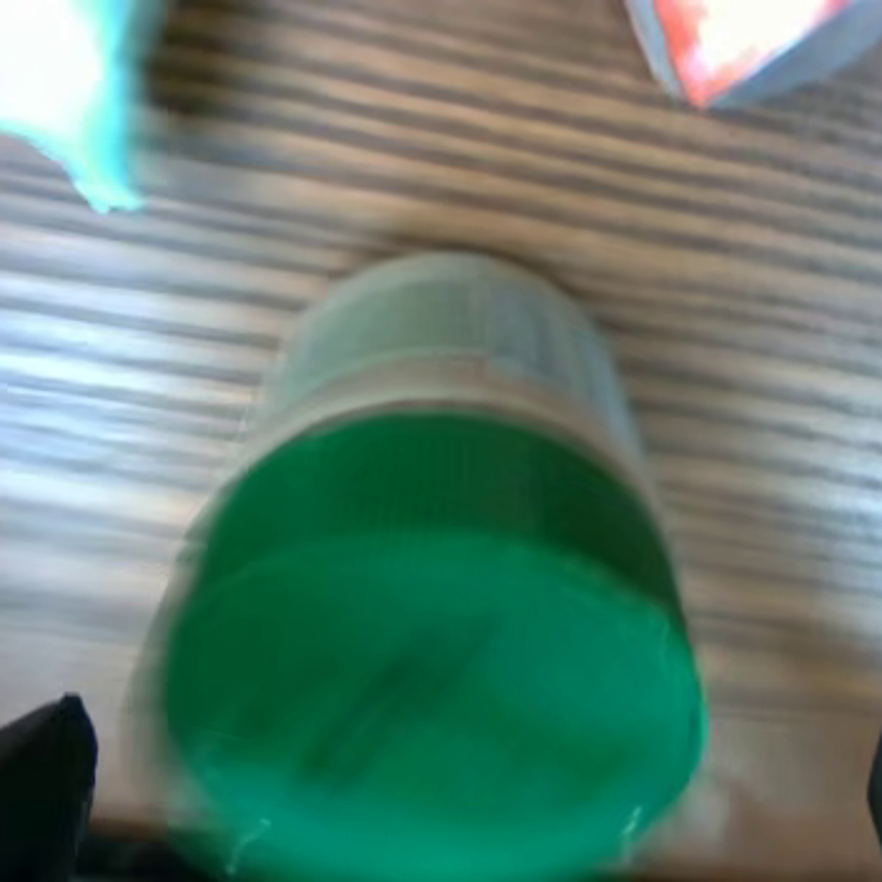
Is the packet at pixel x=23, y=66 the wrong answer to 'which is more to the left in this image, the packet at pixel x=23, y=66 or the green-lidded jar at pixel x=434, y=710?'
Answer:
no
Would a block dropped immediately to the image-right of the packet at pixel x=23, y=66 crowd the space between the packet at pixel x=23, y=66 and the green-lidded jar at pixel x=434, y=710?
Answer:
yes
